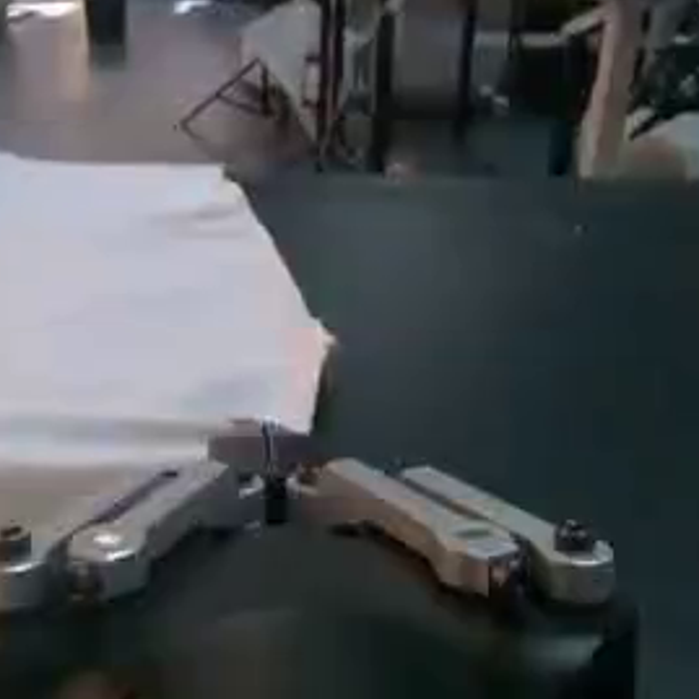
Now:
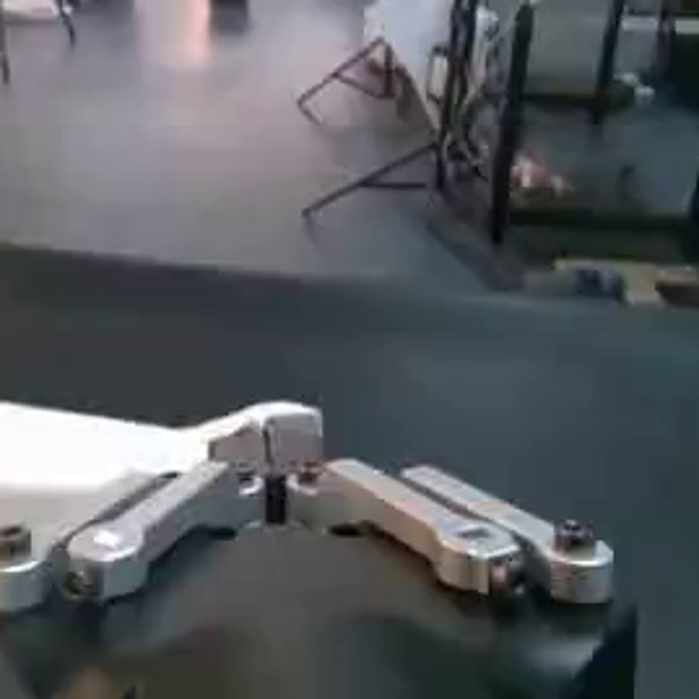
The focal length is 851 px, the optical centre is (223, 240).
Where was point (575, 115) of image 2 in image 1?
[440, 125]
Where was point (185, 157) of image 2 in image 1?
hidden
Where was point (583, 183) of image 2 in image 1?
hidden
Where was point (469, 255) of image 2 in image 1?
hidden
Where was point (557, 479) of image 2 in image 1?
[411, 265]
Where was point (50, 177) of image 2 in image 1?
out of view
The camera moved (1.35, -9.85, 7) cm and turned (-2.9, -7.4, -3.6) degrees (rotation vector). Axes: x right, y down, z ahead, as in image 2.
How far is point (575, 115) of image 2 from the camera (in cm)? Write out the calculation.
In image 1: (440, 125)
Lens distortion: small
Corrected for the turn = (440, 125) rotated by (2.9, 7.4, 3.6) degrees = (573, 93)
Parallax in y = 93 - 115 = -22 px
Pixels from centre = 93 - 240 = -147 px
Depth = (focal length * move down - pixels from centre * move ahead) / parallax = (851 * (-9.85) - (-147) * 7) / (-22) = (-8382.35 - (-1029)) / (-22) = -7353.35 / (-22) = 334.2 cm
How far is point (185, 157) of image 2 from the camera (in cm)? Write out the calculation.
In image 1: hidden, so can't triangulate
Estimated depth ~ 306.0 cm
